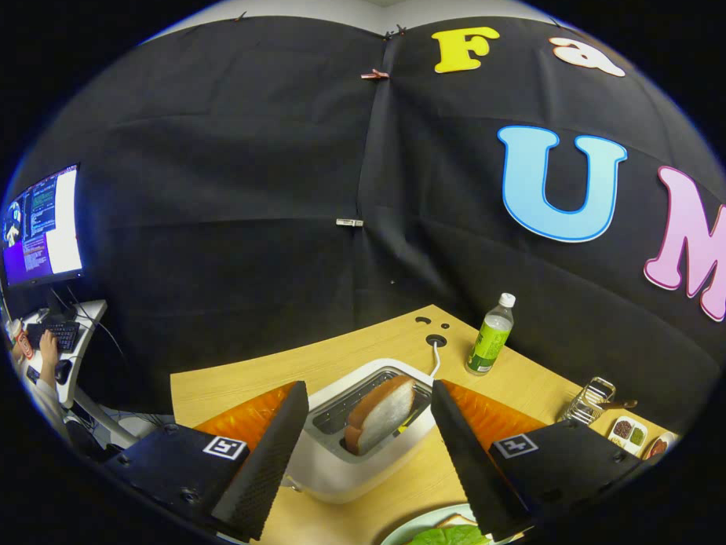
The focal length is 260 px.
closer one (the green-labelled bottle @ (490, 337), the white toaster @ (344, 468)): the white toaster
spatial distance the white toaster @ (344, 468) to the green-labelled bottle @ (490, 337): 384mm
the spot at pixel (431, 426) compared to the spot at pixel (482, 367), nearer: the spot at pixel (431, 426)
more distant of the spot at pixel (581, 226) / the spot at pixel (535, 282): the spot at pixel (535, 282)
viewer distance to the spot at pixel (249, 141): 591mm
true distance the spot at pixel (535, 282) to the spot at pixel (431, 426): 493mm
